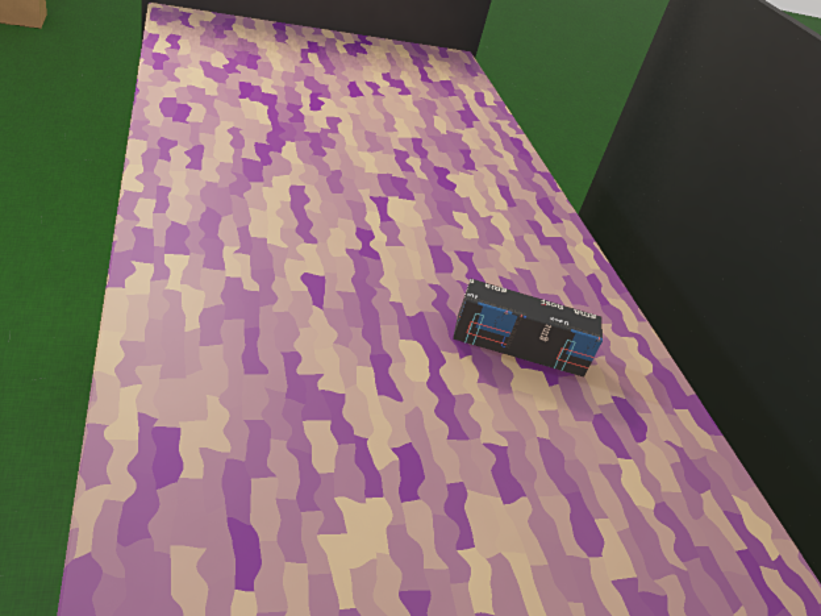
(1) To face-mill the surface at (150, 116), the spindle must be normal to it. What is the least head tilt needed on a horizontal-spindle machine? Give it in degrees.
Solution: 90°
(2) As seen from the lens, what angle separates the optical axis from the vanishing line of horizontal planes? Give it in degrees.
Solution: 38°
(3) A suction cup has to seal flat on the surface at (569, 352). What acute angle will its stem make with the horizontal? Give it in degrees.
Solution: 0°
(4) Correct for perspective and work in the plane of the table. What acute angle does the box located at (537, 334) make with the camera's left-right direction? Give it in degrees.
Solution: 10°
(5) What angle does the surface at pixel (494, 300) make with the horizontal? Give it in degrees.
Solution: 1°
